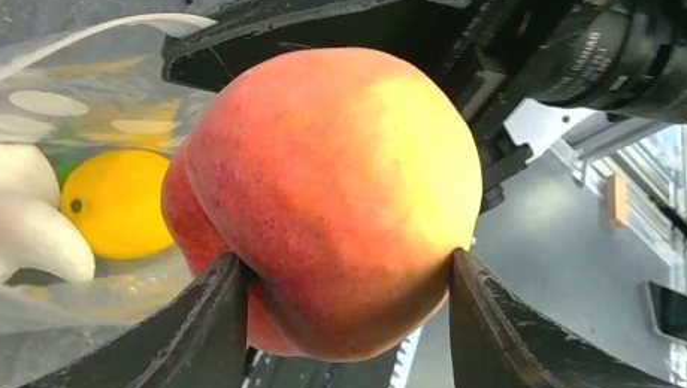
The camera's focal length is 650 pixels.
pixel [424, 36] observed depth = 20.1 centimeters
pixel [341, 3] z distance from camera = 18.3 centimeters
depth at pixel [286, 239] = 12.7 centimeters
